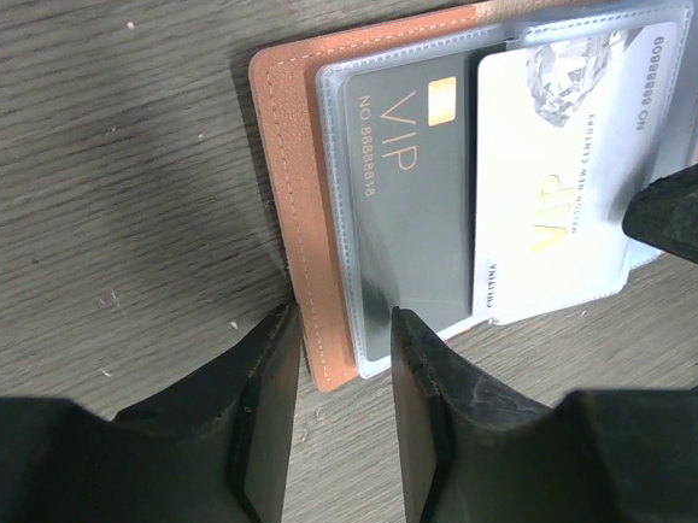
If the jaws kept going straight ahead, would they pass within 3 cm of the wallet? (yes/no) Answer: no
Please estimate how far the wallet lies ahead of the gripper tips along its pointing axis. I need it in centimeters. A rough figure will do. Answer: about 2 cm
